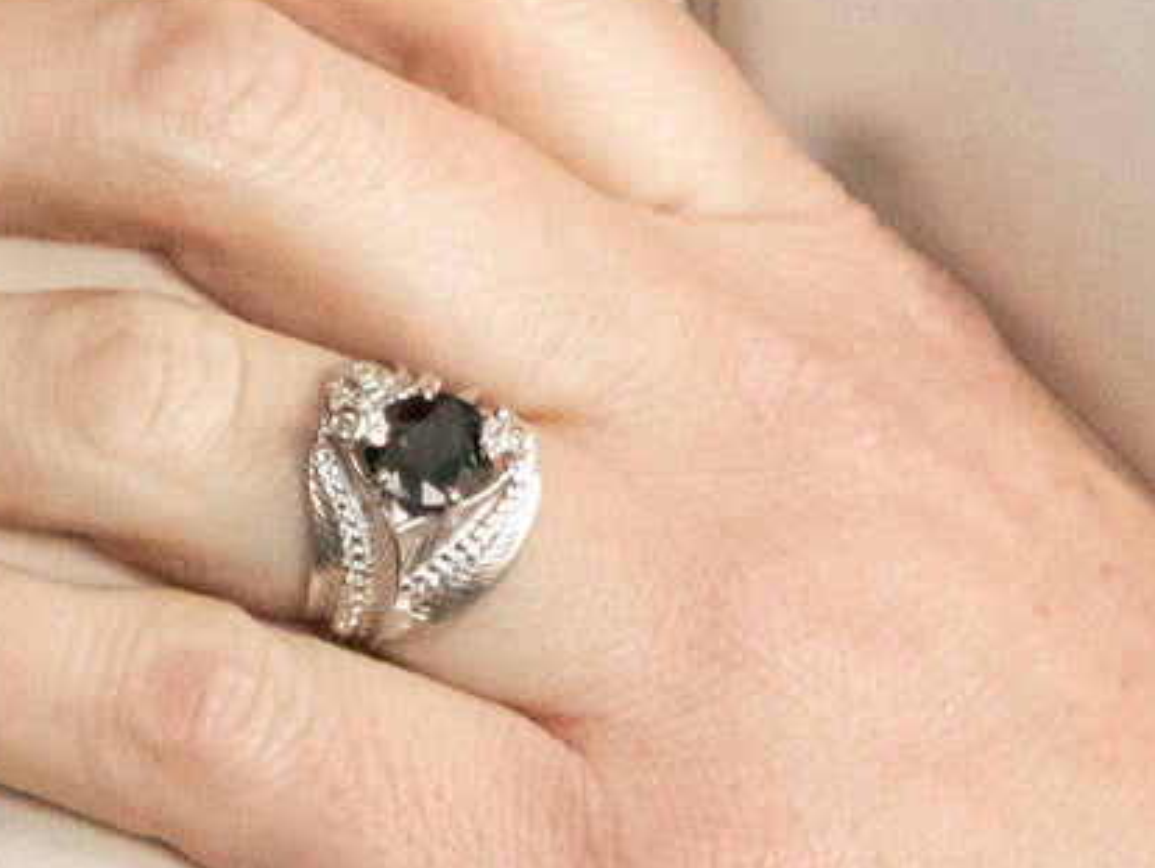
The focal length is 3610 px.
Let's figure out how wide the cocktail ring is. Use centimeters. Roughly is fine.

2 centimeters

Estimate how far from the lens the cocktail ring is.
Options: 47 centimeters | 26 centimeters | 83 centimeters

26 centimeters

